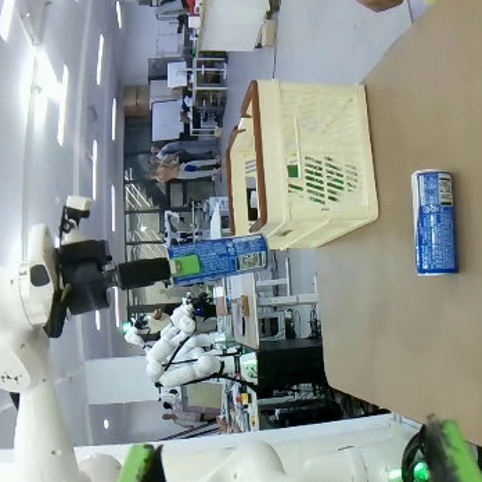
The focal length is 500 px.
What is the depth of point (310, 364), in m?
3.254
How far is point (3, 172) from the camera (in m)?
3.199
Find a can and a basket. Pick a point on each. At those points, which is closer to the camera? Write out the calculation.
Can: at (431, 183), depth ≈ 59.2 cm
Basket: at (298, 151), depth ≈ 79.3 cm
Depths: 59.2 < 79.3
Closer: can
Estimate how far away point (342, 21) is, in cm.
289.4
